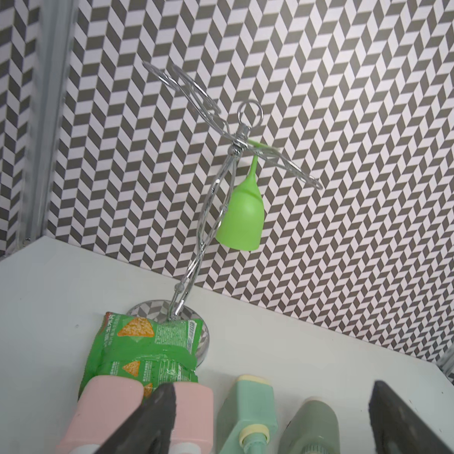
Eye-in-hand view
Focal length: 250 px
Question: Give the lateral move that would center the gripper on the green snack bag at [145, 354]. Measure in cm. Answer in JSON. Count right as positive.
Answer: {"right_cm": -14.6}

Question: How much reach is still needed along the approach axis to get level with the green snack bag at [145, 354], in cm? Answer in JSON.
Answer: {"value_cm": 16.8}

